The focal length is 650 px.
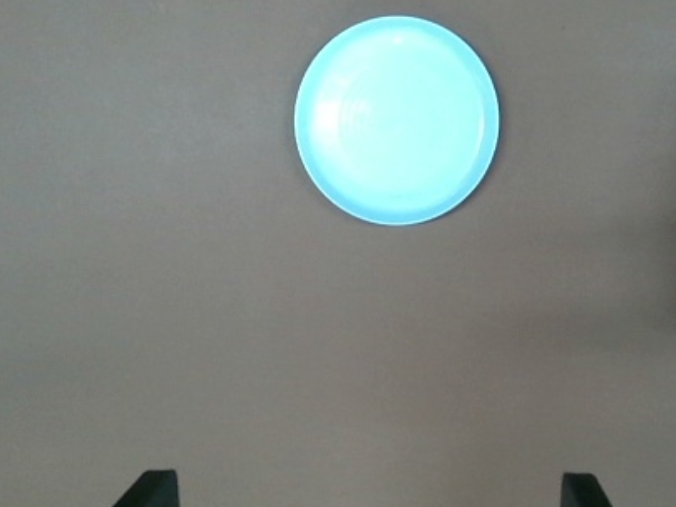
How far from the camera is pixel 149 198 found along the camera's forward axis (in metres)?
0.651

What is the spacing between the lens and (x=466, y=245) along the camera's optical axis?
2.003 feet

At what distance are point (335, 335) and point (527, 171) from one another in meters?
0.244

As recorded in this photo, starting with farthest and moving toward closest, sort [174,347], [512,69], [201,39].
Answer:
[174,347] > [201,39] > [512,69]

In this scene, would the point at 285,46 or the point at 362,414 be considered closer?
the point at 285,46

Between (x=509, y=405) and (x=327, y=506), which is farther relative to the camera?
(x=327, y=506)

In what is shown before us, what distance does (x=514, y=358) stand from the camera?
619mm

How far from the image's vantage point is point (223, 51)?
61.9 centimetres

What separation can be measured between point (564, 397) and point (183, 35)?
0.502m

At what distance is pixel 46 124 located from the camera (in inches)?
25.82

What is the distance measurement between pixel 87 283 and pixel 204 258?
123 millimetres

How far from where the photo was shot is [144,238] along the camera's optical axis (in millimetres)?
658

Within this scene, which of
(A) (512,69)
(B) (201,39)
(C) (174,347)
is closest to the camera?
(A) (512,69)

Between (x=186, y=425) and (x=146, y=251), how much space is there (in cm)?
18.3

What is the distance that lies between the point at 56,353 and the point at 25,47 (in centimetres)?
30.0

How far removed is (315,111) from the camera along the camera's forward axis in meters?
0.602

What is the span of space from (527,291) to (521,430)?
0.142m

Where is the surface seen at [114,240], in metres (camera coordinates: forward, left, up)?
(0.663, 0.217, 0.013)

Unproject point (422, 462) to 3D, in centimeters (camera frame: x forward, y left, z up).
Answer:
(64.9, -8.6, -21.2)

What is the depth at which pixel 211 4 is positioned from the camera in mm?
614

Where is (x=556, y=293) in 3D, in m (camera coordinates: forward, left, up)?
(0.604, -0.210, -0.039)

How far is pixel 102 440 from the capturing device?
69.8 centimetres

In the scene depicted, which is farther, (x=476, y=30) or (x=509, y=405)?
(x=509, y=405)
